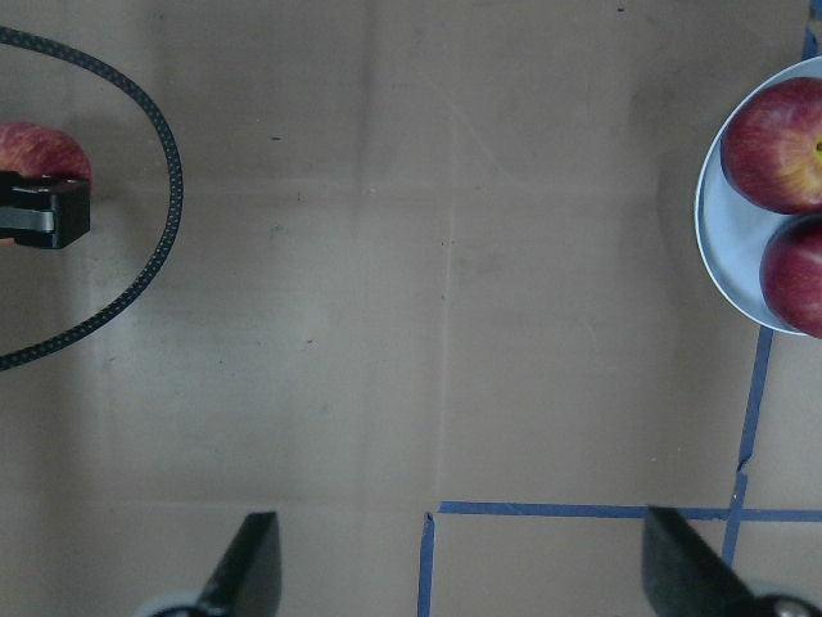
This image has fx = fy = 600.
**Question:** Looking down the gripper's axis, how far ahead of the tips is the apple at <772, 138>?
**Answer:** 192 mm

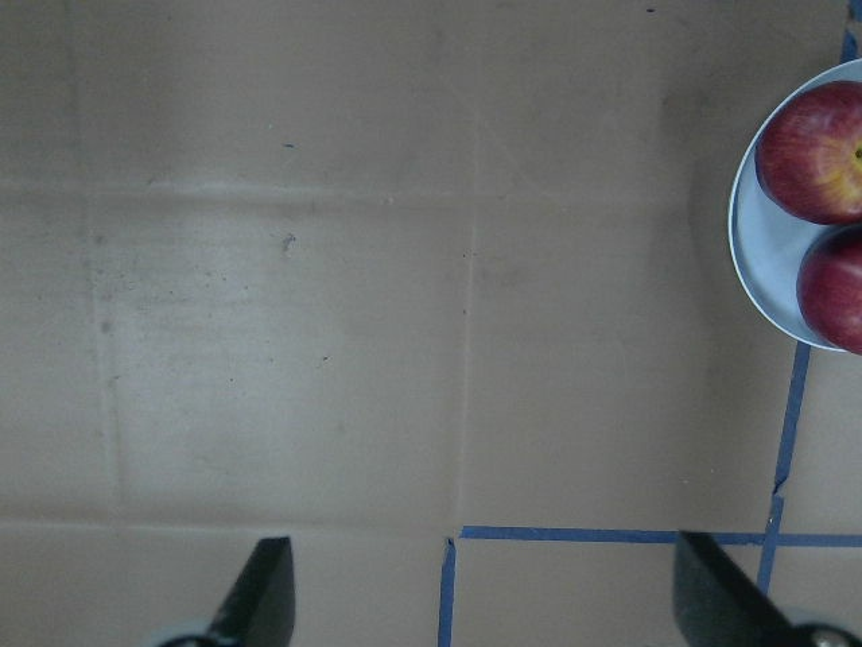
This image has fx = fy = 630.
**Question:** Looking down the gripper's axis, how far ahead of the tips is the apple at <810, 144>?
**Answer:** 192 mm

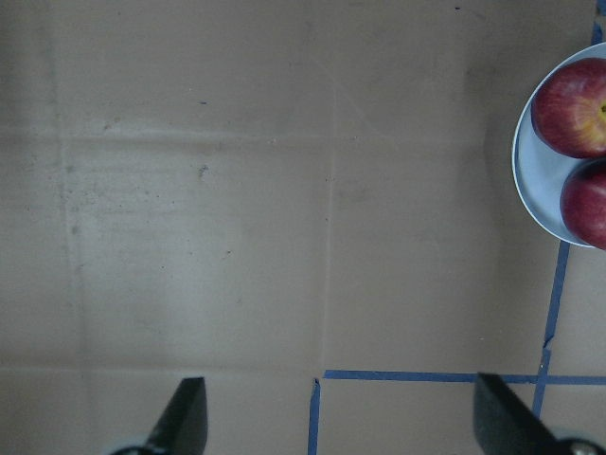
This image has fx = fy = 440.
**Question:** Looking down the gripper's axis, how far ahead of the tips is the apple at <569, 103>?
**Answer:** 192 mm

